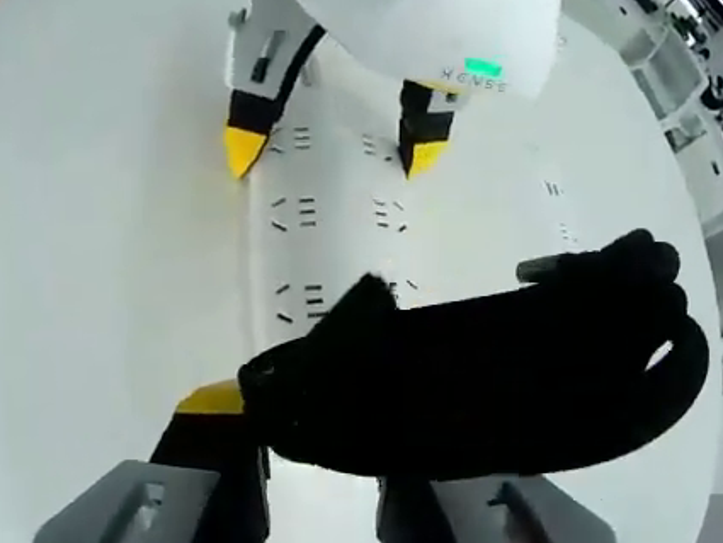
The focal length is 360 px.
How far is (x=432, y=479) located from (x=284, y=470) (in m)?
0.133

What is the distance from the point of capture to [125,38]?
0.639 feet

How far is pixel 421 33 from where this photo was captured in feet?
0.200

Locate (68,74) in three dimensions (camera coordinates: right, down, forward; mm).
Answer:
(-219, -143, 172)

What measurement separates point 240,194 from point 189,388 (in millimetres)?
115

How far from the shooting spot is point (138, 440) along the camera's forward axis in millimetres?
148

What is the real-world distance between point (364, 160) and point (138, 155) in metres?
0.141

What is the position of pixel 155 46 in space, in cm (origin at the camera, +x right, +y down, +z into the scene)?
(-15.6, -17.0, 20.3)

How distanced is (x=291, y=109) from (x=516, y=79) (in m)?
0.159

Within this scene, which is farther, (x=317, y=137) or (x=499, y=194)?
(x=499, y=194)

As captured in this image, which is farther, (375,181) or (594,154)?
(594,154)

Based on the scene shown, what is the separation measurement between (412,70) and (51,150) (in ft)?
0.764

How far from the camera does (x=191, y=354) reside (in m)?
0.170

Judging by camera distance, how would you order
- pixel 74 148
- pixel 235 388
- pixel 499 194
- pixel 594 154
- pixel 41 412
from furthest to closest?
pixel 594 154 → pixel 499 194 → pixel 74 148 → pixel 41 412 → pixel 235 388

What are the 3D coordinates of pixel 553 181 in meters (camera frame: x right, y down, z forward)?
(0.189, -0.081, 0.306)

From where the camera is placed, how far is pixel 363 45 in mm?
69

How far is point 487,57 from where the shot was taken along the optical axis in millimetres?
65

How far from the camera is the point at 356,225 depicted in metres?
0.188

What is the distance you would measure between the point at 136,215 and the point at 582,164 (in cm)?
42.3

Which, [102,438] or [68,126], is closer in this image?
[102,438]

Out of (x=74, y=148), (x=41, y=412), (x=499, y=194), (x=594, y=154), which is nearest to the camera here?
(x=41, y=412)

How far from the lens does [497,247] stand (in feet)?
0.841

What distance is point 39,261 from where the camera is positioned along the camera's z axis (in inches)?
5.77
